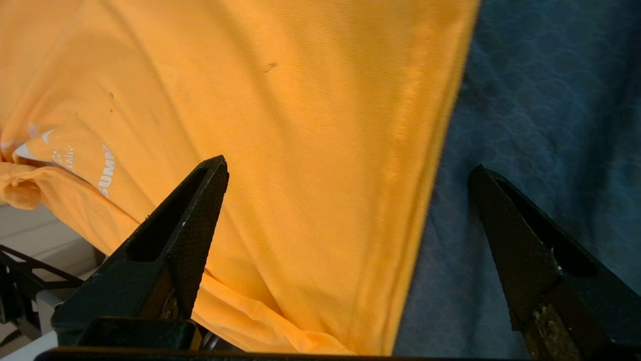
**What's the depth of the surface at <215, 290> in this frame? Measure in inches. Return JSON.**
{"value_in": 8.3}

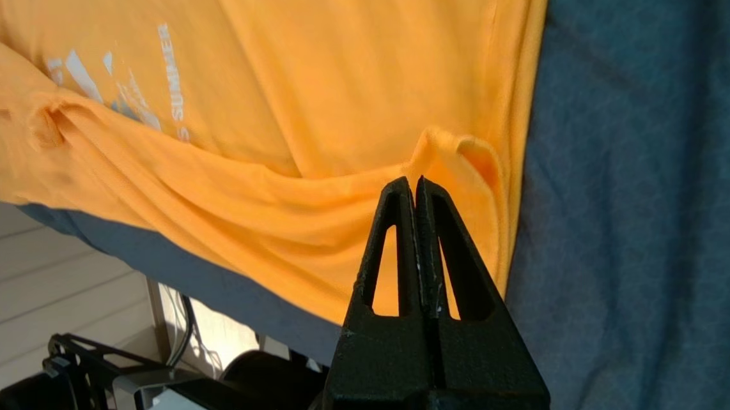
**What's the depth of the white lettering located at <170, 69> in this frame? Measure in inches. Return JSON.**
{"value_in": 10.8}

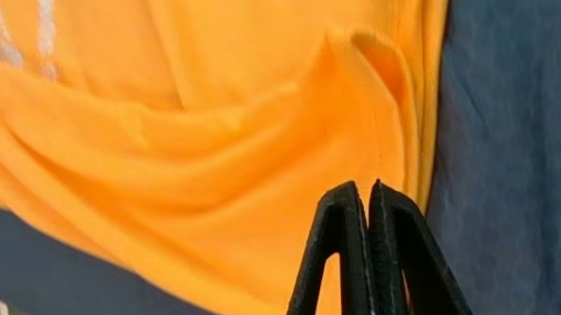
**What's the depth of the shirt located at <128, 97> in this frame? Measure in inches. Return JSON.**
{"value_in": 12.0}

